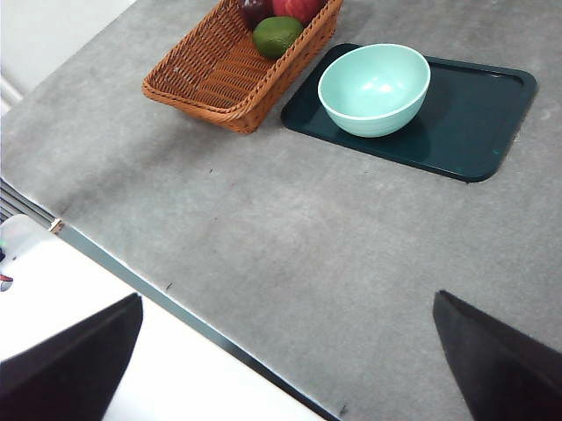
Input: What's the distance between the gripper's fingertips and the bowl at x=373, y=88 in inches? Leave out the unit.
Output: 16.3
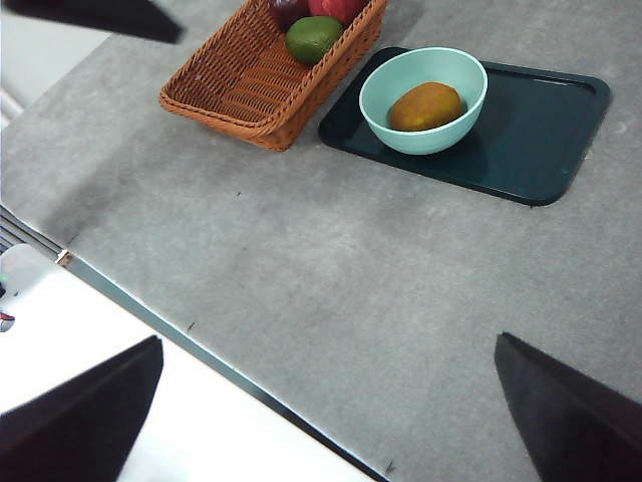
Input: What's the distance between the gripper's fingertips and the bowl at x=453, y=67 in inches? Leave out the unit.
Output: 16.0
